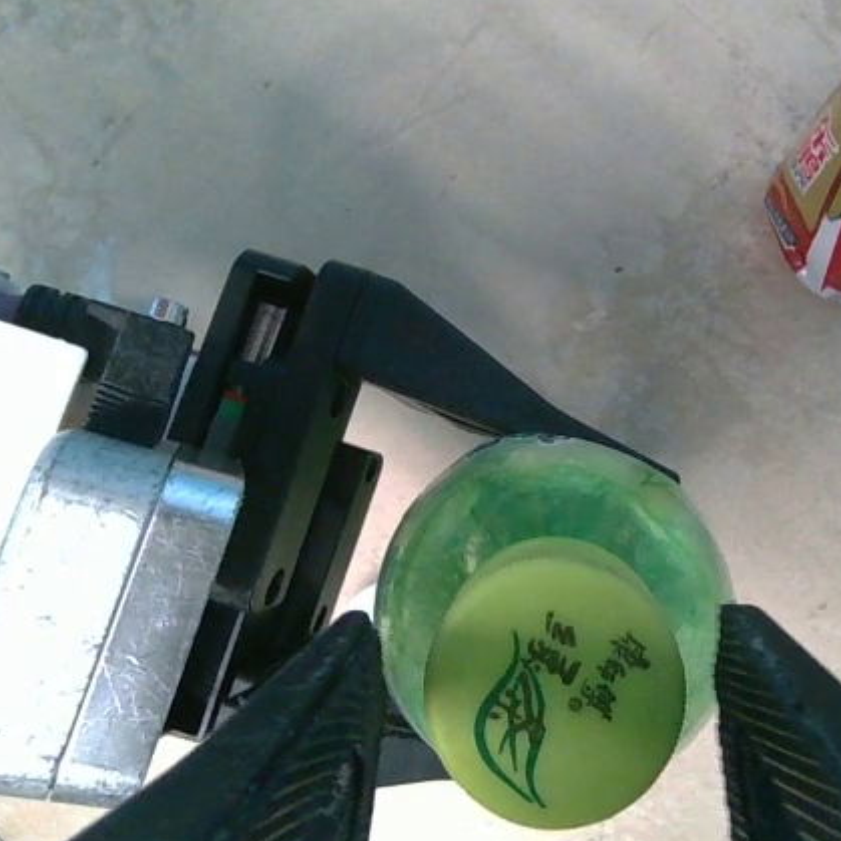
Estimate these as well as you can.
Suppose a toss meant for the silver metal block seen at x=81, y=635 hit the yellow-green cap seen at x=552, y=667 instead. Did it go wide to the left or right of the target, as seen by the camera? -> right
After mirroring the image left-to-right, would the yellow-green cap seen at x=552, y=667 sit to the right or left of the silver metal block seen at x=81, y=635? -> left
